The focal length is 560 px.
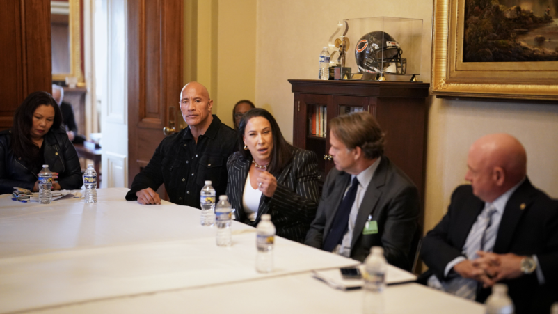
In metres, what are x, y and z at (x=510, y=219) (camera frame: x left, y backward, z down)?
(-0.88, -2.12, 0.24)

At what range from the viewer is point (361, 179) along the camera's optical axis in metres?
2.67

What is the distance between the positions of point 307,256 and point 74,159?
2.54 metres

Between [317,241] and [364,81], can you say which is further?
[364,81]

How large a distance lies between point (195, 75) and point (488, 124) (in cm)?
302

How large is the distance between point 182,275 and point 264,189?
102cm

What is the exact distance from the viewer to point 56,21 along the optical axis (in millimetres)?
9344

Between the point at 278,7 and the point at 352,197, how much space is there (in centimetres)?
333

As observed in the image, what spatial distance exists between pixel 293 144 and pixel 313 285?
273 cm

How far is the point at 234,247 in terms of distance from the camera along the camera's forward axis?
246 centimetres

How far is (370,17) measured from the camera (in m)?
4.28

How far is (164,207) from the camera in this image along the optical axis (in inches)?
134

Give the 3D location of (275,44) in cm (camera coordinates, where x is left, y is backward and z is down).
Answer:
(3, -560, -113)

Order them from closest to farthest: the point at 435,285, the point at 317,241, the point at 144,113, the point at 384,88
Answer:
1. the point at 435,285
2. the point at 317,241
3. the point at 384,88
4. the point at 144,113

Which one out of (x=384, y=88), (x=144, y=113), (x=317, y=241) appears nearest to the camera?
(x=317, y=241)

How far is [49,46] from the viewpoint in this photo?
4951 millimetres

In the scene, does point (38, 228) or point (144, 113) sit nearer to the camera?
point (38, 228)

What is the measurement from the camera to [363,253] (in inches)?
100

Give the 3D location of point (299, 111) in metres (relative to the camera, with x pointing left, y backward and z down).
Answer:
(-0.16, -4.44, -0.36)

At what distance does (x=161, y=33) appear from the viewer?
5.24 meters

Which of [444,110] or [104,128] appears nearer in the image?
[444,110]

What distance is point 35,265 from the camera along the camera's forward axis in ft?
7.27

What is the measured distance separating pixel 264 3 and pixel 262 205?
3.15m
